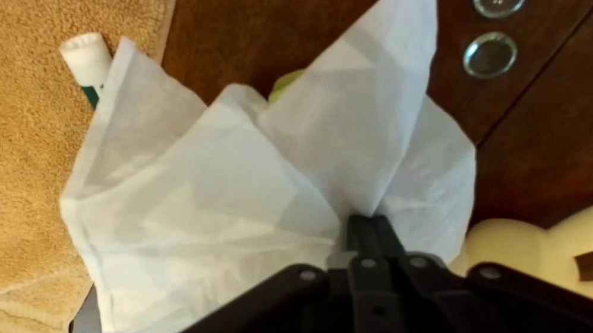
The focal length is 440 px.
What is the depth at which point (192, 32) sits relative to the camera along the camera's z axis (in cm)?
19.6

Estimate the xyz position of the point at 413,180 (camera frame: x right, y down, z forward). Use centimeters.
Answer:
(4.5, 0.6, 16.8)

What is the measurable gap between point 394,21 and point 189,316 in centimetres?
14.2

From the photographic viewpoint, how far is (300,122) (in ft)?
0.544

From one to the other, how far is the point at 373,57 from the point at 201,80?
90 millimetres

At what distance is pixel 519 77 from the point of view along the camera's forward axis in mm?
187

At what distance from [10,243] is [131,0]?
217 mm

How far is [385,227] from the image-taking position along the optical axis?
6.05 inches

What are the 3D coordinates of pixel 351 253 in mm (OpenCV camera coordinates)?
(18, 29, 144)

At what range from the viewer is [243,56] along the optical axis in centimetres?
20.0

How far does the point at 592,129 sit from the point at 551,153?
19mm

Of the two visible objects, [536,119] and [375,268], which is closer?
[375,268]

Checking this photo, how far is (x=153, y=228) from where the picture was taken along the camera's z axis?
0.584ft

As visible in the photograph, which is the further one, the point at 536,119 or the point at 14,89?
the point at 14,89

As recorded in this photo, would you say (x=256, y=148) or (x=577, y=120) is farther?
(x=577, y=120)

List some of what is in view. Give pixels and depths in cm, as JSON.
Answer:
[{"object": "white cloth", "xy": [218, 200], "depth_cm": 17.4}, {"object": "yellow rabbit-like toy", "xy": [539, 251], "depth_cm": 20.3}, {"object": "white tube", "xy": [87, 59], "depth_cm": 19.0}]

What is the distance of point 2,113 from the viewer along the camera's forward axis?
0.765 ft

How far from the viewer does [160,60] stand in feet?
0.672
